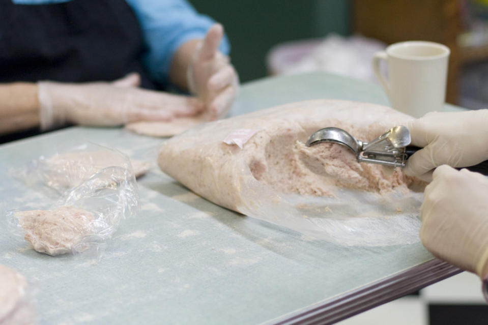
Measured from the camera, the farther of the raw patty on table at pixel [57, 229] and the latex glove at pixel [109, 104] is the latex glove.
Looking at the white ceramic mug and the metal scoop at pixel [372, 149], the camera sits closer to the metal scoop.
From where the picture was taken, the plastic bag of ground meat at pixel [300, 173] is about 1020 mm away.
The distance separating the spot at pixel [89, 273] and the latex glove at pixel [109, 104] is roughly 444 mm.
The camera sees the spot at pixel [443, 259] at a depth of 846 mm.
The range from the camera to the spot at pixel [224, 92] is 1281 mm.
